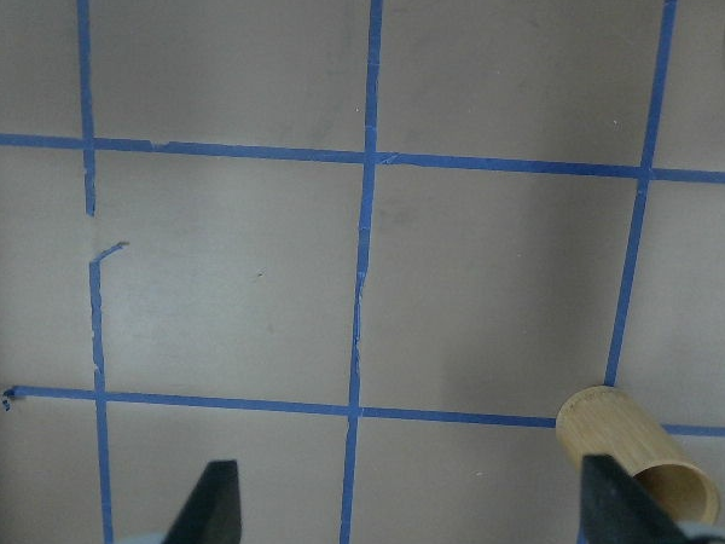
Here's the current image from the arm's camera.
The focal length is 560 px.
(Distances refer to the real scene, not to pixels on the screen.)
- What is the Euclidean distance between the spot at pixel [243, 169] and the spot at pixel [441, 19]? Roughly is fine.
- 21 cm
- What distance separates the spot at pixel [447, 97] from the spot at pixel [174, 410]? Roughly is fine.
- 39 cm
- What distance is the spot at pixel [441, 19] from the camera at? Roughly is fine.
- 46 cm
